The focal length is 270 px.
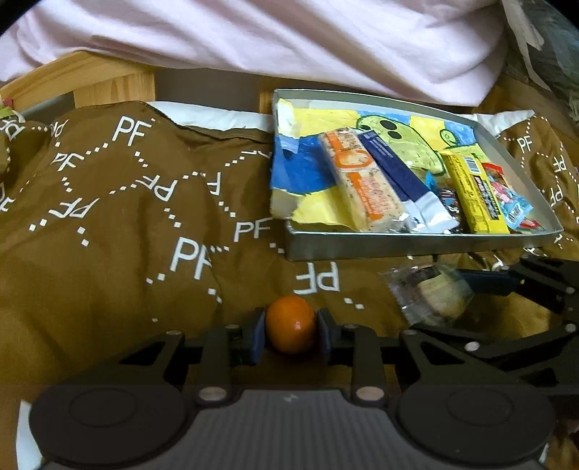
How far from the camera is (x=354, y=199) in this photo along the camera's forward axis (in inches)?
8.11

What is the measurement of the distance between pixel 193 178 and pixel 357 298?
0.169m

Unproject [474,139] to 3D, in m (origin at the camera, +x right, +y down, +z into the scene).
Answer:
(0.316, -0.193, 0.357)

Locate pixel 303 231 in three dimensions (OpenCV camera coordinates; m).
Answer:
(0.007, -0.013, 0.174)

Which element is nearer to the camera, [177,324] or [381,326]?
[177,324]

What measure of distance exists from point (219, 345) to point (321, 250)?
0.391 feet

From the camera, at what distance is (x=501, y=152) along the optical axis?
12.21 inches

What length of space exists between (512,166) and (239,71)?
41.4cm

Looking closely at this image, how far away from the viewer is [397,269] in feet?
0.642

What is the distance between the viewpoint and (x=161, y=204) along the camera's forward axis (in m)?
0.188

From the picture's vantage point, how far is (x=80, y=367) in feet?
0.288

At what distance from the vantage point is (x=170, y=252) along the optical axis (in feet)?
0.552

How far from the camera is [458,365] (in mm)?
62

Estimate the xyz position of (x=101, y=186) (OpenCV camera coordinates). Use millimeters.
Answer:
(-144, -49, 162)

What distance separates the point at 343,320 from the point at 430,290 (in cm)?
6.6

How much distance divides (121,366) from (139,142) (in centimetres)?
21.4

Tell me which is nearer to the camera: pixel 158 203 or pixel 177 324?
pixel 177 324

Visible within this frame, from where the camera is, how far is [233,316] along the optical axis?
0.165m

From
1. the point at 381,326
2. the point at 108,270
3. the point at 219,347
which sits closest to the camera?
the point at 219,347

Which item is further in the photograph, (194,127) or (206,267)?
(194,127)

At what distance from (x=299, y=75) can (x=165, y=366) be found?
35.4cm

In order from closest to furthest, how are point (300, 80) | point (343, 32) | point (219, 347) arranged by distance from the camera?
point (219, 347) < point (343, 32) < point (300, 80)

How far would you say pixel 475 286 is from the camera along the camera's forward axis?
6.74 inches
